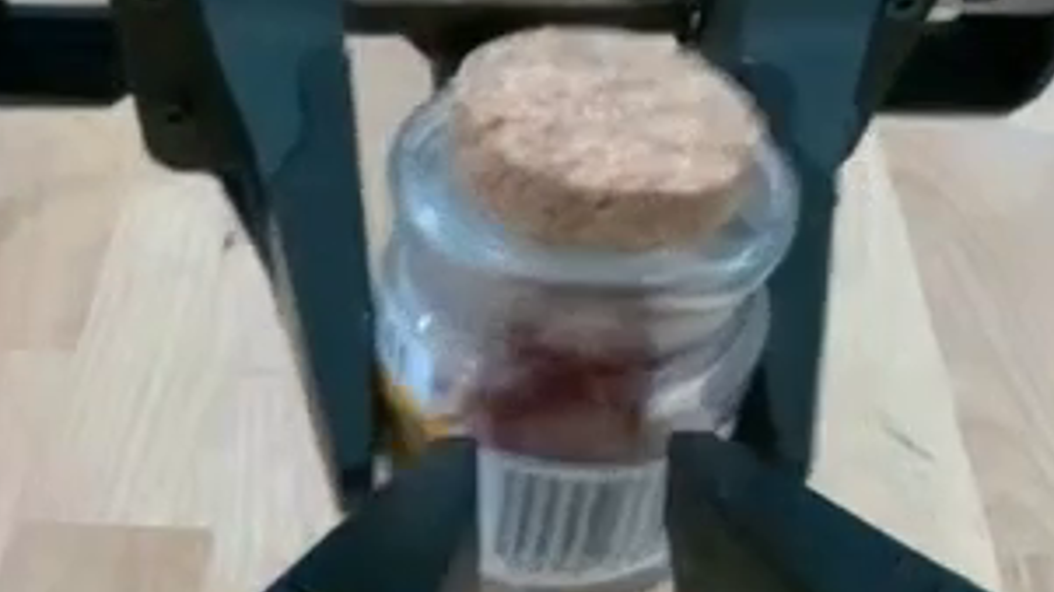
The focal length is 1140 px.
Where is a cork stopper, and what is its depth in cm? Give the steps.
Location: (607, 131)
Edges: (454, 128), (758, 152)
Apparent size = sqrt((758 - 454)**2 + (152 - 128)**2) = 305 px
Real size ~ 2.7 cm
Distance from the camera = focal length * real size / apparent size = 1140 * 2.7 / 305 = 10.1 cm
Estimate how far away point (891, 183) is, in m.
0.349
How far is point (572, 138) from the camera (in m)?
0.100
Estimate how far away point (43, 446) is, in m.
0.284
